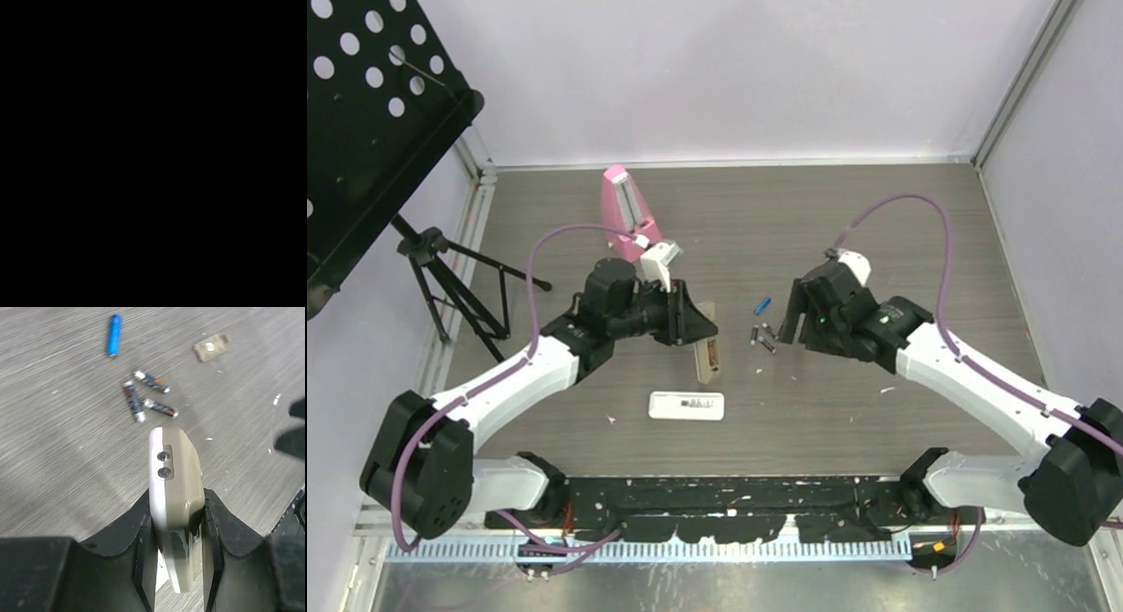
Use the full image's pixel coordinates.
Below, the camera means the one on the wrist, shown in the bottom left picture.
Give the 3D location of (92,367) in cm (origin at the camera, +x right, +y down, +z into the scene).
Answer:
(-5.7, -8.8, 27.2)

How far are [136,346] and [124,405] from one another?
6.8cm

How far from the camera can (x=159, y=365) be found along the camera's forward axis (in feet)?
1.023

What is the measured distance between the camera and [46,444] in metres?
0.246

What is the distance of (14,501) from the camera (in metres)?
0.231

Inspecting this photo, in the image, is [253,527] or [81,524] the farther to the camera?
[253,527]

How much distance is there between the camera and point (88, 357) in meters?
0.271

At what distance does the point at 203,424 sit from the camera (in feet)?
1.109

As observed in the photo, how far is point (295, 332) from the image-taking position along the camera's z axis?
46.7 cm

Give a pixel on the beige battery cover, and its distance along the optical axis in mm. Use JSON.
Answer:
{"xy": [210, 346], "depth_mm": 352}

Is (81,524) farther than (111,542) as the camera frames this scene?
Yes

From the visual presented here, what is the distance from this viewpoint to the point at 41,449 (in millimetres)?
244

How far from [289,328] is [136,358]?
32.8 cm

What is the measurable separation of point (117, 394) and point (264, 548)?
0.857 ft

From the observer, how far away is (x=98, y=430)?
0.270 metres

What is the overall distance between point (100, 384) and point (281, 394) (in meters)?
0.308

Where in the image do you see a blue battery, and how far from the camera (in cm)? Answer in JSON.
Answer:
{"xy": [114, 335], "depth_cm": 27.6}

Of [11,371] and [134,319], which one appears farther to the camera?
[134,319]

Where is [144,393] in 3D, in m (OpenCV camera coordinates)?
(-0.008, -0.071, 0.299)

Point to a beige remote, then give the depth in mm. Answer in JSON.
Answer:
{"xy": [173, 466], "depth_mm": 109}
